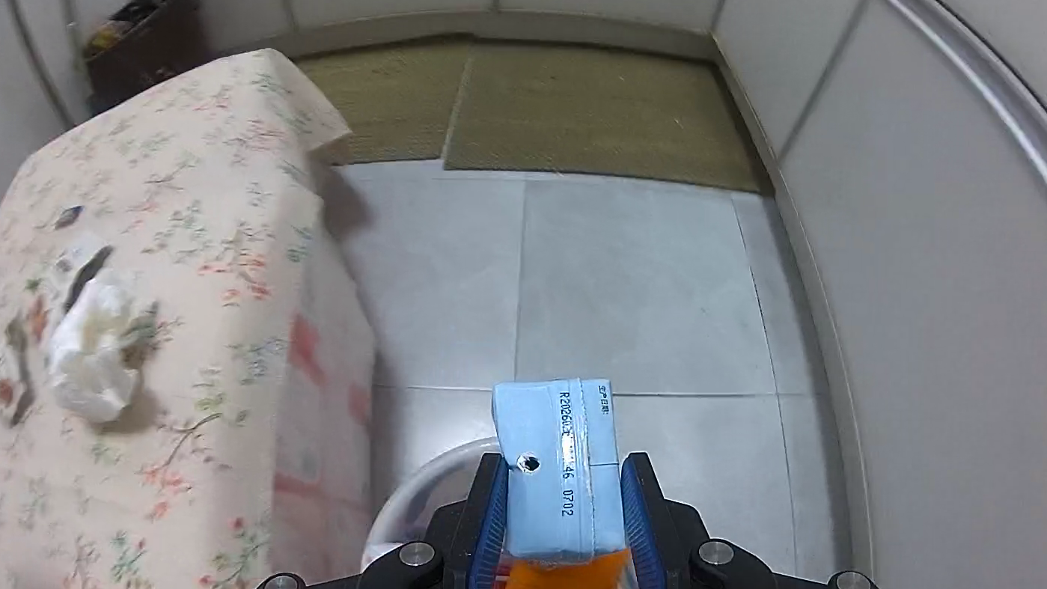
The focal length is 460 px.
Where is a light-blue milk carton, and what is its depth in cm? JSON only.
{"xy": [553, 426], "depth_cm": 12.2}
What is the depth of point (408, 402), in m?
0.45
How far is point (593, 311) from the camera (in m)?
0.51
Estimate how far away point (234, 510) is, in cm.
16.0
